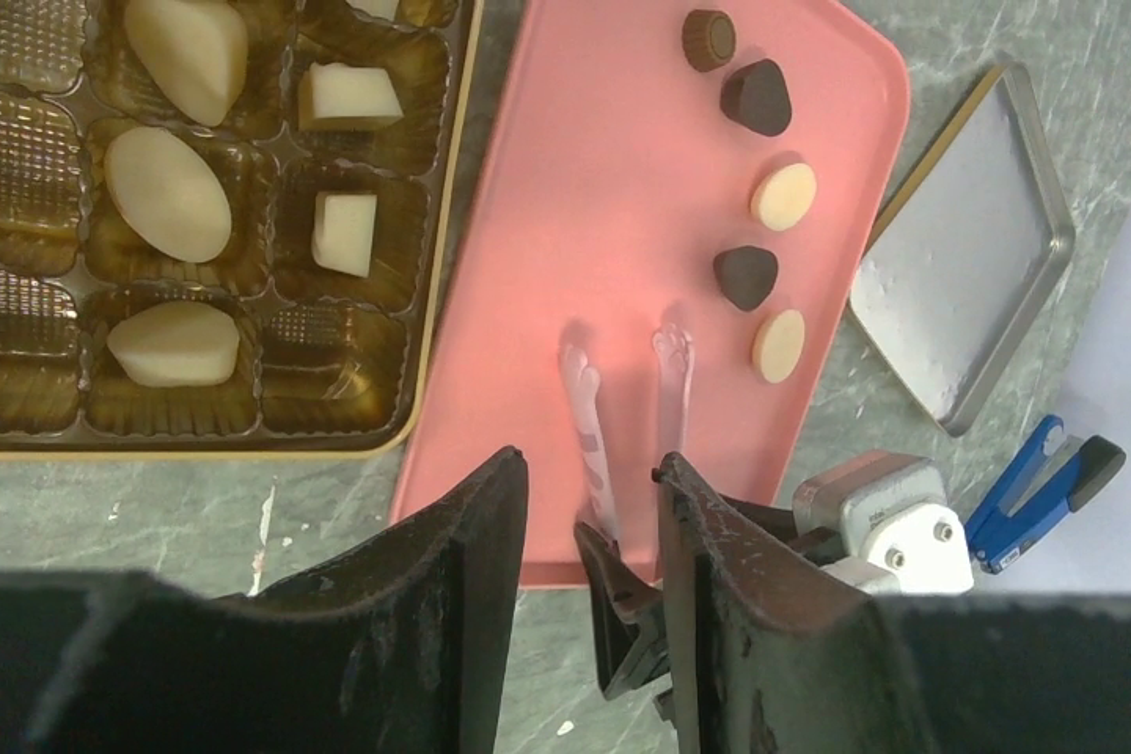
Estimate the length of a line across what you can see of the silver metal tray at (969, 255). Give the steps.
Real size ~ 18.9 cm
Edge pixels: (896, 369), (1042, 127)
Size in pixels = sqrt((1042 - 896)**2 + (369 - 127)**2) = 283 px
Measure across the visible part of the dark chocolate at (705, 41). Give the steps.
Real size ~ 2.3 cm
Edge pixels: (682, 41), (735, 41)
Size in pixels = 735 - 682 = 53 px
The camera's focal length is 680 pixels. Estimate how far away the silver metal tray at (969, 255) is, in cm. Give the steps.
Distance = focal length * real size / size in pixels = 680 * 18.9 / 283 = 45.4 cm
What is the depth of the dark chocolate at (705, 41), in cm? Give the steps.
Distance = focal length * real size / size in pixels = 680 * 2.3 / 53 = 29.5 cm
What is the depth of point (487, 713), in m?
0.11
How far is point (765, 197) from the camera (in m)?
0.33
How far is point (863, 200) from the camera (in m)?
0.37
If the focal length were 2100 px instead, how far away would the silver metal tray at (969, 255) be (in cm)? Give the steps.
Distance = focal length * real size / size in pixels = 2100 * 18.9 / 283 = 140.2 cm
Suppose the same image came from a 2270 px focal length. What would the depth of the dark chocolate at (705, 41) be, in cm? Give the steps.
Distance = focal length * real size / size in pixels = 2270 * 2.3 / 53 = 98.5 cm
